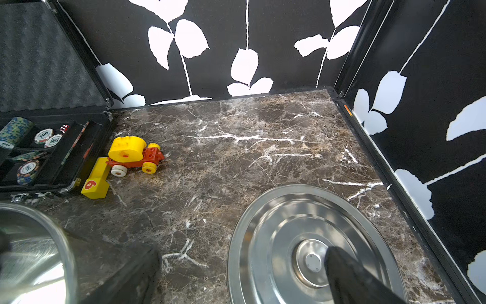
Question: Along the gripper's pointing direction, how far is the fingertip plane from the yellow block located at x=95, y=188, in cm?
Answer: The gripper's remaining advance to be level with the yellow block located at x=95, y=188 is 20.1 cm.

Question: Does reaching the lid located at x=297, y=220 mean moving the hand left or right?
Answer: In the photo, the lid located at x=297, y=220 is found to the right of the gripper.

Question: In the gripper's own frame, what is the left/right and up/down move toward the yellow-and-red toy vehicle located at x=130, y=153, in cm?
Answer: In the gripper's frame, pointing the fingers straight at the yellow-and-red toy vehicle located at x=130, y=153 calls for a shift of 22.1 cm to the left and 5.9 cm down.

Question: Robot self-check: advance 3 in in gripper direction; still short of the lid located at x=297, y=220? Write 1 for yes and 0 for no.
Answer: 1

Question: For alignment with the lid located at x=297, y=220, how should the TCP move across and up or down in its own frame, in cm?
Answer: The in-plane displacement from the gripper axis to the lid located at x=297, y=220 amounts to 9.7 cm to the right and 13.6 cm down.

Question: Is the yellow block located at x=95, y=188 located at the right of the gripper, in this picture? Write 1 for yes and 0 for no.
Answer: 0

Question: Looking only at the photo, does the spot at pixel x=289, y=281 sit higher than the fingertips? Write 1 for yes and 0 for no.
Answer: 0.

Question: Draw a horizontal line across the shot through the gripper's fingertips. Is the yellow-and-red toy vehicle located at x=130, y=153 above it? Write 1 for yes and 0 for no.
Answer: 1.

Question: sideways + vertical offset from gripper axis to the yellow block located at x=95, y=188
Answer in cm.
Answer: To center the yellow block located at x=95, y=188 on the tool axis, the gripper moves 28.2 cm to the left and 10.9 cm down.

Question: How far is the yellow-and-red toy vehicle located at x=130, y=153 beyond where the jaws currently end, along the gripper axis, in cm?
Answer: The approach depth from the fingertips to the yellow-and-red toy vehicle located at x=130, y=153 is about 24.0 cm.

